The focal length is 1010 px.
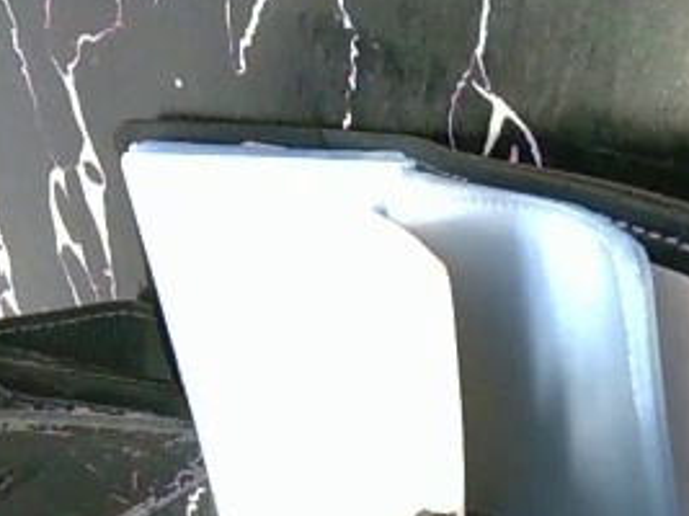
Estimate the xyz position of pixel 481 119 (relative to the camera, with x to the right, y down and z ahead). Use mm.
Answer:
(20, -19, 146)

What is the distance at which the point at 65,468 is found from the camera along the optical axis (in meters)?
0.20

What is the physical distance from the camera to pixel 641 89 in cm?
12.6

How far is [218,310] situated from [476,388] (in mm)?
69

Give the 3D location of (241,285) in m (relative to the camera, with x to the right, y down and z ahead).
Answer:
(-0.018, 0.005, 0.186)

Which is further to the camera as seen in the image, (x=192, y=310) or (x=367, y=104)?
(x=192, y=310)

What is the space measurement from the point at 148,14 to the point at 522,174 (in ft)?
0.29

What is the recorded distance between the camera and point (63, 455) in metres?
0.20

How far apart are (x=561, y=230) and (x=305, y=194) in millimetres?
55

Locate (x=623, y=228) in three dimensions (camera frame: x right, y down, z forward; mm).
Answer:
(34, -4, 123)

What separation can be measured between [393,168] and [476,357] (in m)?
0.03

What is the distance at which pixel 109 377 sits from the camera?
21.4cm

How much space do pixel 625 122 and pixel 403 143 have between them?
4.0 centimetres

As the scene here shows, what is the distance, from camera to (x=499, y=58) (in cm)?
14.1

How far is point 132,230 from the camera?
0.23m

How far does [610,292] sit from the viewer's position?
119 millimetres

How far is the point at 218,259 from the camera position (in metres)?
0.19

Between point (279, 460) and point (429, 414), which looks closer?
point (429, 414)

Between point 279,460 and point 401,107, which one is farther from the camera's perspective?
point 279,460

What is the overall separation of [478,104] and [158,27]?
7.6 centimetres

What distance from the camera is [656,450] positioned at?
12.1 cm
